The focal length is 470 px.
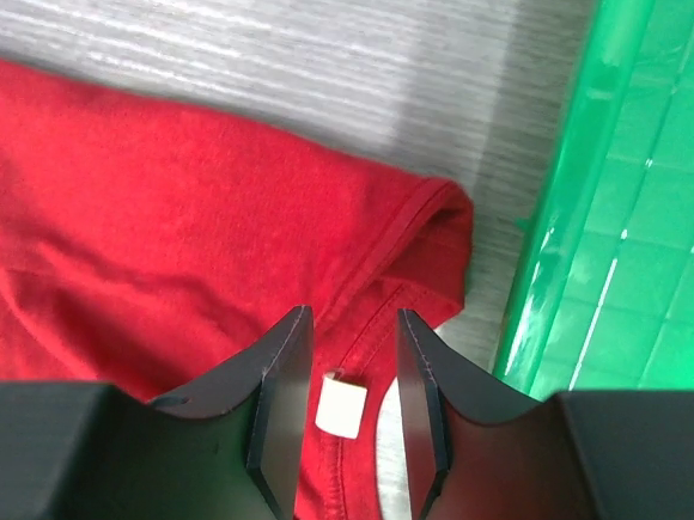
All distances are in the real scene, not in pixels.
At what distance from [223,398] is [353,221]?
0.124 meters

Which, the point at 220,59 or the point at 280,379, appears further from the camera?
the point at 220,59

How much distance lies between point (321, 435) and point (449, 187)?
128mm

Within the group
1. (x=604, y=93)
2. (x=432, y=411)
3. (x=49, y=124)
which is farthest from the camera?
(x=49, y=124)

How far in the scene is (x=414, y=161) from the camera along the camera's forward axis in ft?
0.600

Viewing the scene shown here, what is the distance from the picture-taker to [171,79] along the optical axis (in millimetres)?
191

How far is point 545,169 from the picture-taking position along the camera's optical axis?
17.5 cm

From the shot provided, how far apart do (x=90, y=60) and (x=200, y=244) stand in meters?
0.087

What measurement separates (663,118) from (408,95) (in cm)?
9.0

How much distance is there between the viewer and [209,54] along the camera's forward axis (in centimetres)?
18.6

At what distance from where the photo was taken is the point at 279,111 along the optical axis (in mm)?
187

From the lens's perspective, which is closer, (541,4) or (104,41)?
(541,4)

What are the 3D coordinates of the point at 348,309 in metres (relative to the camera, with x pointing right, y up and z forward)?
(0.001, -0.021, 0.201)

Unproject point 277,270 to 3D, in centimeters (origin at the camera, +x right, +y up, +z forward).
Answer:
(-3.0, -0.5, 20.3)

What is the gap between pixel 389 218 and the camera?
185 mm

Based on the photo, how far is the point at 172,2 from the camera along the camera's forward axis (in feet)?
0.600

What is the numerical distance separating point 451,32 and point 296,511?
0.225 metres

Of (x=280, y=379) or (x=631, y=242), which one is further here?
(x=631, y=242)

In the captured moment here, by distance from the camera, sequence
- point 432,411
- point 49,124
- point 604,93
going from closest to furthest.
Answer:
1. point 432,411
2. point 604,93
3. point 49,124

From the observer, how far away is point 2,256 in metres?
0.223

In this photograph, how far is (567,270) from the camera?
0.176 metres

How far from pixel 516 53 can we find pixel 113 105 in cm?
16.1

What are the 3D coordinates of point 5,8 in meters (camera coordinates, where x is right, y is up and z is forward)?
(-0.140, 0.103, 0.195)
